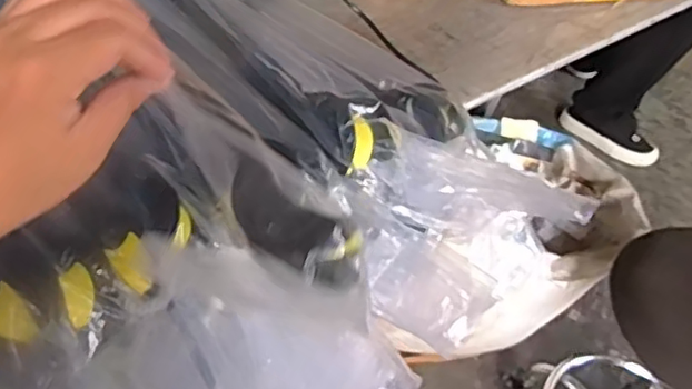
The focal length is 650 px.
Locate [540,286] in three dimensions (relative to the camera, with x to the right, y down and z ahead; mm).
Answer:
(286, 133, 1092)

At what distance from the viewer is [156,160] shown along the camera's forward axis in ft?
1.225

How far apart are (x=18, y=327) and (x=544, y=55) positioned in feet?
1.917

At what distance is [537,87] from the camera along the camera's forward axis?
6.328 ft

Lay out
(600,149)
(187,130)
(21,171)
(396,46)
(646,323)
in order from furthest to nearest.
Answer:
(600,149), (646,323), (396,46), (187,130), (21,171)

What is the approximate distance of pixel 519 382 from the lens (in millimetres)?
1290

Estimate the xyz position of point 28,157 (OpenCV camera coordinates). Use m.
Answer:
(-0.126, -0.014, 0.242)

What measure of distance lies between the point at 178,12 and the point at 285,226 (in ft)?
1.066

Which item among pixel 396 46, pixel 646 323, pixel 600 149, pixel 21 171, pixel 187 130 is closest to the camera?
pixel 21 171

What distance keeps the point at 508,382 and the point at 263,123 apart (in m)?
1.003

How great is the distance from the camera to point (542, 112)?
1.853 m

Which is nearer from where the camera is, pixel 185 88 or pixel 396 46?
pixel 185 88

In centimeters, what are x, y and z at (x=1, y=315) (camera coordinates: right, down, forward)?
(-18.7, 6.6, 33.7)

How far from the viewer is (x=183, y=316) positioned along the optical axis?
1.196 feet

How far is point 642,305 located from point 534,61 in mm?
392

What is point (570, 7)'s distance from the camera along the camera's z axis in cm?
80.0

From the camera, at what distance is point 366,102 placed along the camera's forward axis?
0.404 m

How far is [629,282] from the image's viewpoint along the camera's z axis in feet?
3.105

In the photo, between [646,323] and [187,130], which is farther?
[646,323]

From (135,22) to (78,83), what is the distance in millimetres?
51

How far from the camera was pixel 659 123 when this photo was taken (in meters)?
1.867

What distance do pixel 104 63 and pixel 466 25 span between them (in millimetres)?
548

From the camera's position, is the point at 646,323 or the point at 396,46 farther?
the point at 646,323
